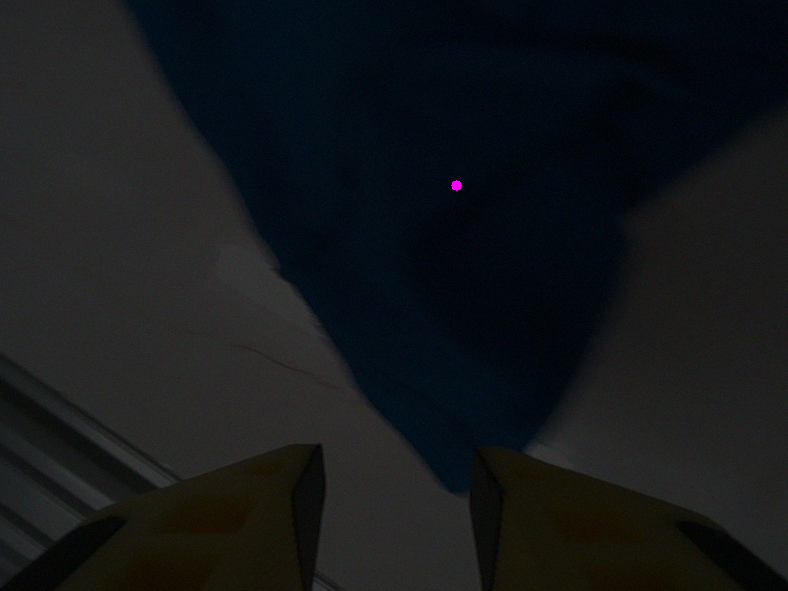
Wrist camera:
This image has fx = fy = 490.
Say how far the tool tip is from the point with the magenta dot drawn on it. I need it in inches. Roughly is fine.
Close to 3 inches.
